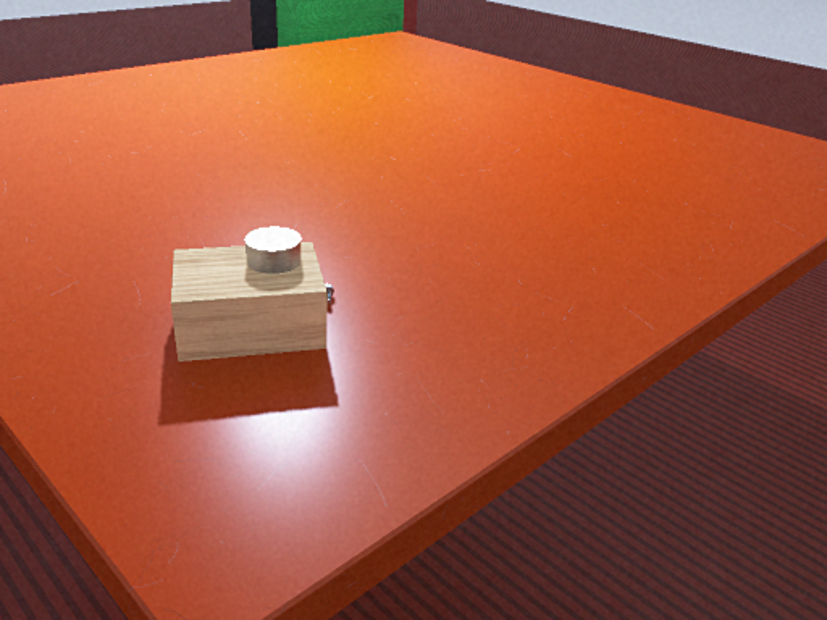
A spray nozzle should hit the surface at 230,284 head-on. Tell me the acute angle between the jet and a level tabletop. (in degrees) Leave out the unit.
90
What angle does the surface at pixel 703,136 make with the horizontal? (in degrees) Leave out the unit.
0
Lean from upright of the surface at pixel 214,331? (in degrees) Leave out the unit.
0
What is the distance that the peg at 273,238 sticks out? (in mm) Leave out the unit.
17
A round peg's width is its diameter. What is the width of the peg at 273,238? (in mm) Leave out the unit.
37
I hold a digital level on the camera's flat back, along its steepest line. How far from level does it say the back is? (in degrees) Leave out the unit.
60
